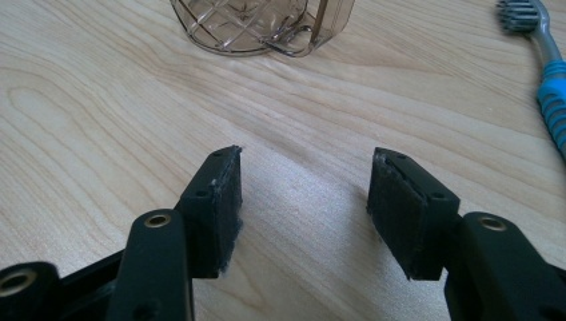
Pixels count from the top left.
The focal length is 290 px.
Is it the spot at (x=35, y=189) or the spot at (x=369, y=52) that's farther from the camera?
the spot at (x=369, y=52)
Seen from the camera, which is farther off, the spot at (x=183, y=179) or the spot at (x=546, y=18)?
the spot at (x=546, y=18)
How far away from the viewer does the spot at (x=545, y=193) sit in m? Round it.
~0.11 m
Tell me how far it is between the spot at (x=545, y=193) and the spot at (x=546, y=18). Give it in m. Round it.
~0.10 m
Range to the mug at (x=246, y=23) in m? Round it.
~0.13 m
Report the depth value at the toothbrush at (x=549, y=74). Give it in m. Round it.
~0.13 m
The spot at (x=250, y=254) is how far from the mug at (x=246, y=23) in m? Round it.
~0.10 m
please estimate depth for the spot at (x=250, y=254)
Give it in m. Round it.
~0.10 m
